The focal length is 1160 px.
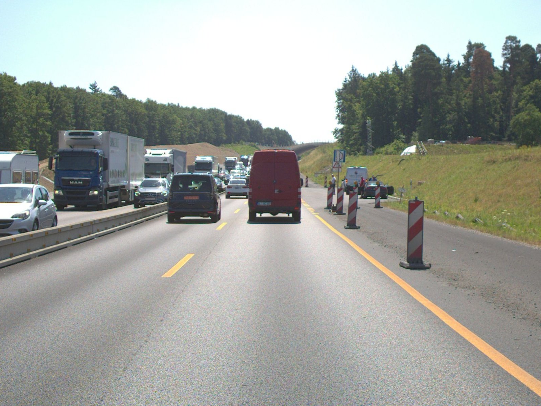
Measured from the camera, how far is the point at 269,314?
43.9ft

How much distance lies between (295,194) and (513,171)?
24.2 meters

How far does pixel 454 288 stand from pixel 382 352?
665cm

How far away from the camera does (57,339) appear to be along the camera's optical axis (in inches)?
447

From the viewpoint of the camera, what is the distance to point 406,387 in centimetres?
877

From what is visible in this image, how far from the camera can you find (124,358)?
395 inches

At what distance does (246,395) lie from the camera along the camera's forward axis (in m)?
8.39

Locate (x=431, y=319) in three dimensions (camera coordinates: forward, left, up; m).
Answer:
(13.09, -1.82, -1.31)

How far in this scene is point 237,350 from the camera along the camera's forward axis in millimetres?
10614

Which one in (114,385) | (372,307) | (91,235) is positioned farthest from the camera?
(91,235)

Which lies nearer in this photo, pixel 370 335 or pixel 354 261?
pixel 370 335

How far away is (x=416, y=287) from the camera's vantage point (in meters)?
17.0

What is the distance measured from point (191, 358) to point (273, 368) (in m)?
0.85

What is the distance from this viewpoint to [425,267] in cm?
2044

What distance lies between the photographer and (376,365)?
32.0ft

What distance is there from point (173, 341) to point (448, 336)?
8.99 feet

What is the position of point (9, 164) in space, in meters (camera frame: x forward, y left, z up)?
(38.91, 8.76, 1.27)

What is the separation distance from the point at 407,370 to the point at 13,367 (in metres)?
3.25

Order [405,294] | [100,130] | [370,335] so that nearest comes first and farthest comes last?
[370,335], [405,294], [100,130]

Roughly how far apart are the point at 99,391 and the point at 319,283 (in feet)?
30.2

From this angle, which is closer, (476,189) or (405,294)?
(405,294)

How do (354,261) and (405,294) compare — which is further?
(354,261)

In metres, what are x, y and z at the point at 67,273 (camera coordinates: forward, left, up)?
(19.22, 3.37, -1.15)
